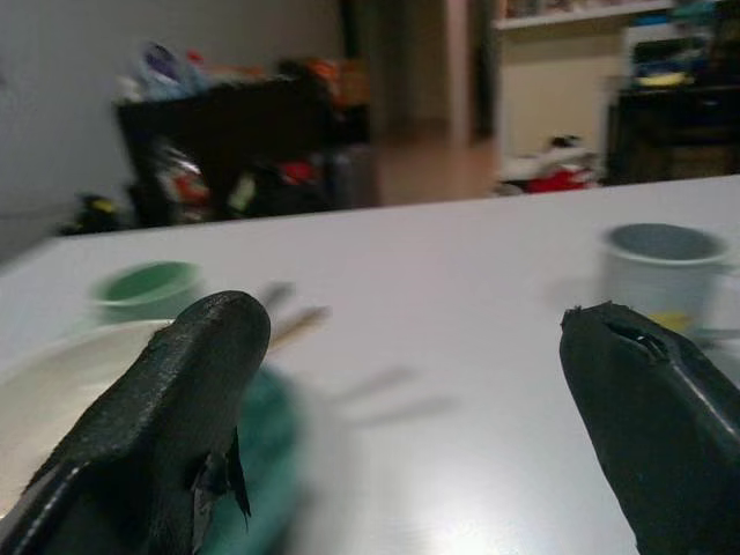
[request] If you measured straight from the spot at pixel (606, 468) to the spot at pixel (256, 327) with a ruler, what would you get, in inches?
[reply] 2.7 in
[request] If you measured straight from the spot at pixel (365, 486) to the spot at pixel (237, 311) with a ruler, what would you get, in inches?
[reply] 8.6 in
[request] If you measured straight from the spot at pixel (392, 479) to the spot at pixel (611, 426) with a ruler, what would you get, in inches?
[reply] 8.5 in
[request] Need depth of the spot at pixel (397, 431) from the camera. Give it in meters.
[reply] 0.306 m
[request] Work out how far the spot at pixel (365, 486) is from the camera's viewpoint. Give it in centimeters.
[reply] 27.1 cm
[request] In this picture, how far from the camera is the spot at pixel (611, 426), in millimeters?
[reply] 81 mm
